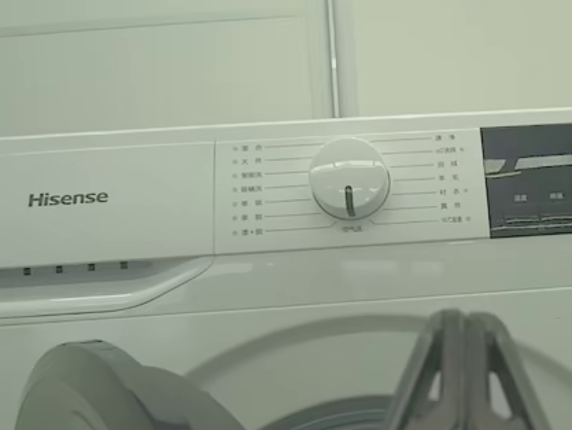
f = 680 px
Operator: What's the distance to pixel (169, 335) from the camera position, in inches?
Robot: 17.9 in
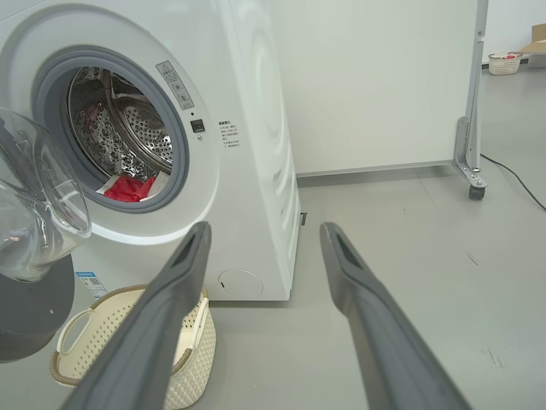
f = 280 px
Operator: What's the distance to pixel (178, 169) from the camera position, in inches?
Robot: 19.9 in
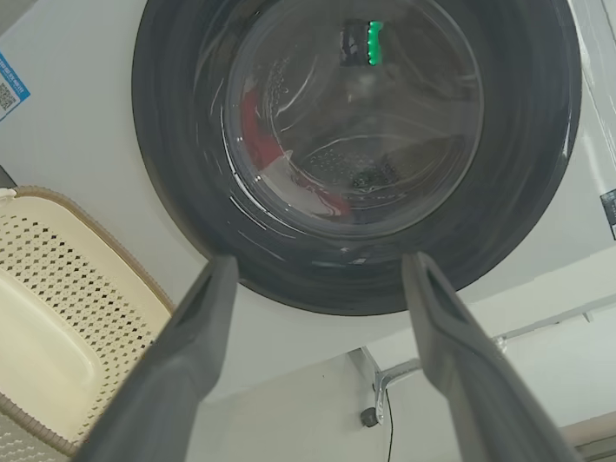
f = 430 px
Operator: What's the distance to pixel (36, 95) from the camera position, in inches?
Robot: 18.5 in
